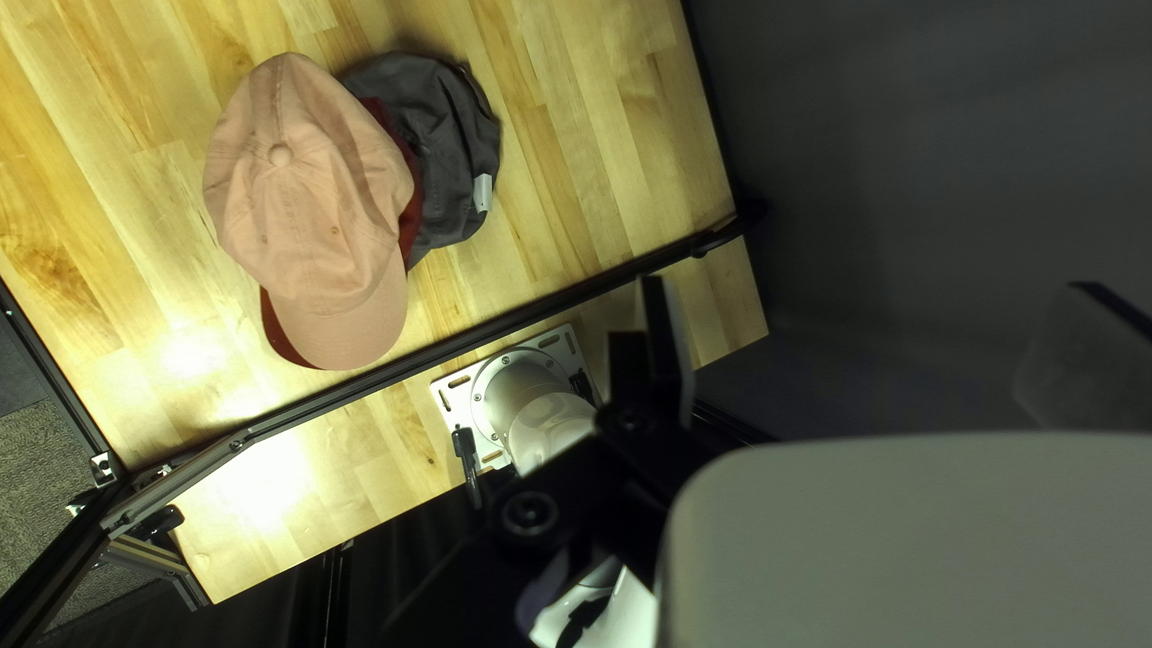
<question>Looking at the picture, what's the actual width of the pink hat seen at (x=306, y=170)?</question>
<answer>About 6.4 in.</answer>
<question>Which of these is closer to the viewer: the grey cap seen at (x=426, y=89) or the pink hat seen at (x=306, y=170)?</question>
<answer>The pink hat.</answer>
